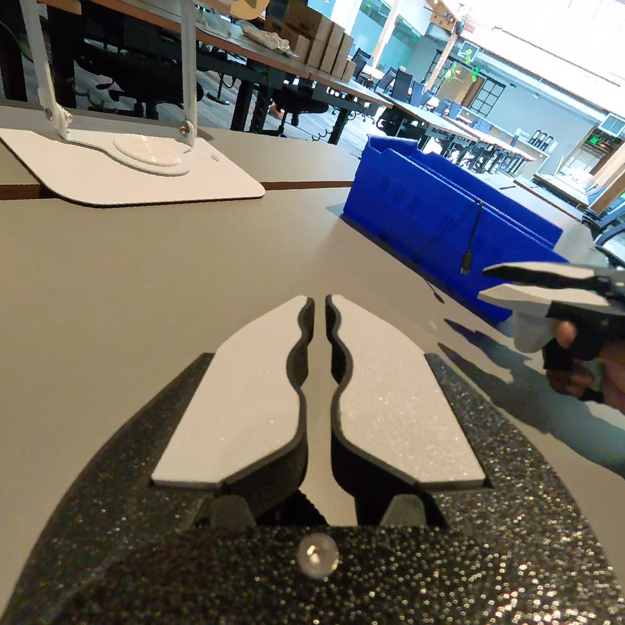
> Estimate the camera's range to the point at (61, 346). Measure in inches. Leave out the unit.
7.1
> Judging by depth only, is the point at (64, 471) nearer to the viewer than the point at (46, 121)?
Yep.
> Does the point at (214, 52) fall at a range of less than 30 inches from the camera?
Nope.
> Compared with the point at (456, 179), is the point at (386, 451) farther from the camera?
Nope.
